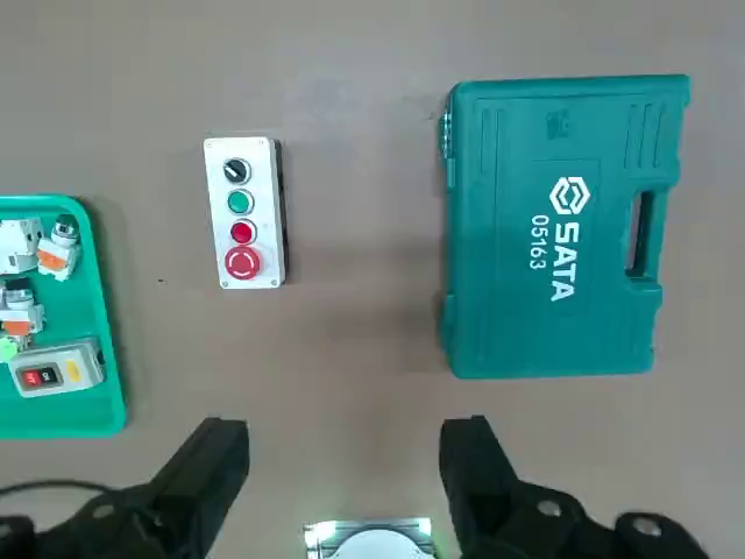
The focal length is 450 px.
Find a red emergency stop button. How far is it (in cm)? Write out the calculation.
Pixel: (242, 263)
Edge pixels: (225, 263), (261, 263)
Apparent span = 261 - 225 = 36 px
Physical span ≈ 4.0 cm
Depth = focal length · physical span / apparent span = 450 · 4.0 / 36 = 50.0 cm
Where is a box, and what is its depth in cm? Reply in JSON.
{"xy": [242, 212], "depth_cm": 49.4}
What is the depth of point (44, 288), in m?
0.593
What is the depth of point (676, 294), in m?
0.601
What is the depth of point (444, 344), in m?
0.572
